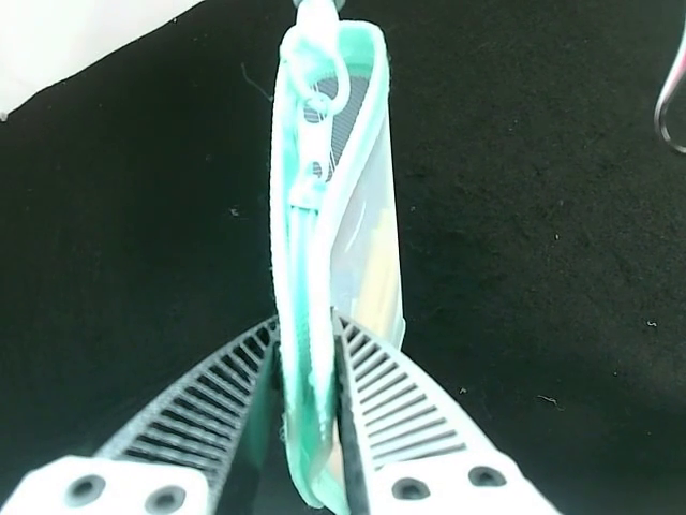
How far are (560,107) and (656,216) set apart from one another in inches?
3.51

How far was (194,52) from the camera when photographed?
13.58 inches

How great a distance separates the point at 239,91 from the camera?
33.7cm

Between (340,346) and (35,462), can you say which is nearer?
(340,346)

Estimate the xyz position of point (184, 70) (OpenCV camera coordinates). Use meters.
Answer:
(-0.104, -0.127, 0.344)

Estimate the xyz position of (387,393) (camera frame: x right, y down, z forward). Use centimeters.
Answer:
(1.2, 3.0, 10.2)

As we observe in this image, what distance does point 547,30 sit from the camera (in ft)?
1.06

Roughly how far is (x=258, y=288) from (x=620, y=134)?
24.9 cm

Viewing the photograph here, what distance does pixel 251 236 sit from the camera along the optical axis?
31.9 centimetres

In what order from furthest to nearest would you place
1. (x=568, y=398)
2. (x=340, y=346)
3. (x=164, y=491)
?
(x=568, y=398) > (x=340, y=346) > (x=164, y=491)

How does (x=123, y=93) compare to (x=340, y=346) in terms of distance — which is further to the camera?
(x=123, y=93)

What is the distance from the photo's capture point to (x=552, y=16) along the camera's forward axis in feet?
1.07

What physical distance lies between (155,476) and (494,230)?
269 mm

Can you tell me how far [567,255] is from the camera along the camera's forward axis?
300mm

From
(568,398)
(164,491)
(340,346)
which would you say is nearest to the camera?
(164,491)

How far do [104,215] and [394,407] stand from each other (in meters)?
0.29

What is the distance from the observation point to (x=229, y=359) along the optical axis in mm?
115

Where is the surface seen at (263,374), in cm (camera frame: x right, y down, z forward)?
(-1.6, 2.9, 11.2)

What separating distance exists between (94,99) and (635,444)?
411 millimetres

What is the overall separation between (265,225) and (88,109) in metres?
0.15

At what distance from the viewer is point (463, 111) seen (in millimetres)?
320

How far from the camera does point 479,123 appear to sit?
0.32m

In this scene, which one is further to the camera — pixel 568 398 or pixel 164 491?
pixel 568 398
